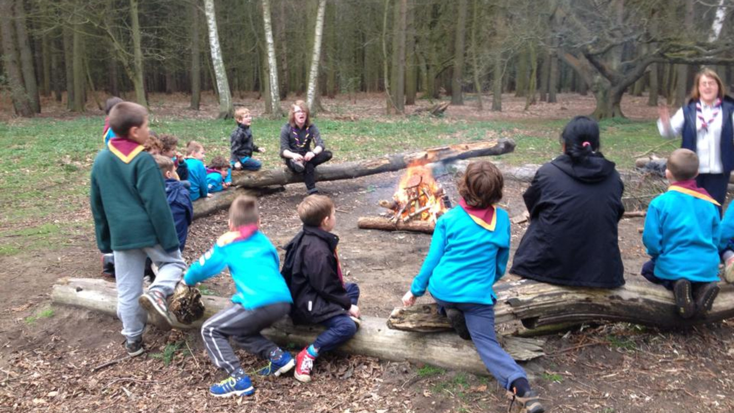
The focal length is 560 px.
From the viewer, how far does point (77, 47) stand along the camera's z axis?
824 inches

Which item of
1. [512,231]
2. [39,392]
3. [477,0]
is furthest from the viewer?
[477,0]

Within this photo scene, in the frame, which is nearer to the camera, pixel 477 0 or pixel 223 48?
pixel 477 0

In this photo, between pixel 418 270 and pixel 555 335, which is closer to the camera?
pixel 555 335

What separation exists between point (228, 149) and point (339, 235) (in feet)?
22.3

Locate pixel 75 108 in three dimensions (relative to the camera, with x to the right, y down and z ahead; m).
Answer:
(-11.46, -3.83, 21.97)

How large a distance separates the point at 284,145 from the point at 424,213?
8.53ft

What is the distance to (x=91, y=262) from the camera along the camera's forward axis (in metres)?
5.75

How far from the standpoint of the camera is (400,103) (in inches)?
877

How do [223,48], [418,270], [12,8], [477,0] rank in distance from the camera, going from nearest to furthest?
[418,270] < [12,8] < [477,0] < [223,48]

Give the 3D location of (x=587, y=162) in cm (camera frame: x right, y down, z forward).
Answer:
(146, -29, 370)

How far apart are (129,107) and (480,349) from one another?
280cm

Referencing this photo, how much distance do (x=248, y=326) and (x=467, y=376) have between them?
144cm

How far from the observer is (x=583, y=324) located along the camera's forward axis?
4.11m

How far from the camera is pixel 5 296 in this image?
5.00m

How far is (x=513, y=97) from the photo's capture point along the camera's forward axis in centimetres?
3338

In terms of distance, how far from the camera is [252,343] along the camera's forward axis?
3.73 metres

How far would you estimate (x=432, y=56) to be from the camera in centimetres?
2853

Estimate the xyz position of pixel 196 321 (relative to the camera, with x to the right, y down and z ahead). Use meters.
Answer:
(-1.26, 0.85, 4.14)

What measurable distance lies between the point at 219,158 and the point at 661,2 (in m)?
15.3

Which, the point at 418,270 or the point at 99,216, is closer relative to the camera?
the point at 99,216

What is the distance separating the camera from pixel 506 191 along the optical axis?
29.9ft

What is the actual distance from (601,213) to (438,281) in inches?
47.2
